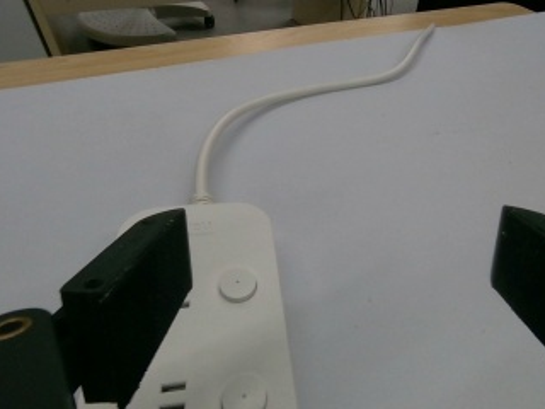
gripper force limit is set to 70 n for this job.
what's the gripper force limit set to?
it's set to 70 n.
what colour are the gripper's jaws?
the jaws are black.
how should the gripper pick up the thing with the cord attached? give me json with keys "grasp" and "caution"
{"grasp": "close the jaws across the narrow width of the hard body", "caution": "don't pull on the cord, and leave some slack in it when lifting"}
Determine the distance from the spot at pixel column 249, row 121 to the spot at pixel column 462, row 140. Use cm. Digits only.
16.3
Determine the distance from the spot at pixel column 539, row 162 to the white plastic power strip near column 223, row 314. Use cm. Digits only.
25.4
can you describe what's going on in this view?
a gripper with its jaws open is over a pale tabletop, with a white power strip partly behind the left jaw. the strip's cord curves away across the table towards the far edge. past the wooden edging you can see a bit of floor and what looks like part of a chair.
